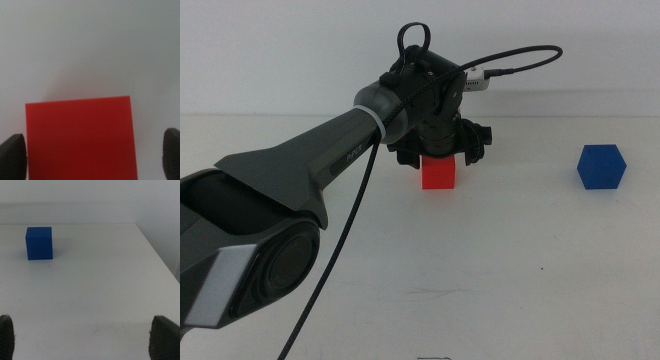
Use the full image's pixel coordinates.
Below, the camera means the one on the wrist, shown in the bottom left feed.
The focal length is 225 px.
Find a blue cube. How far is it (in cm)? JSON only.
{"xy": [40, 243], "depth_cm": 44.9}
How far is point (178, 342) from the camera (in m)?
0.09
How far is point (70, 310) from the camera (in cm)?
34.2
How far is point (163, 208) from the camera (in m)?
0.64
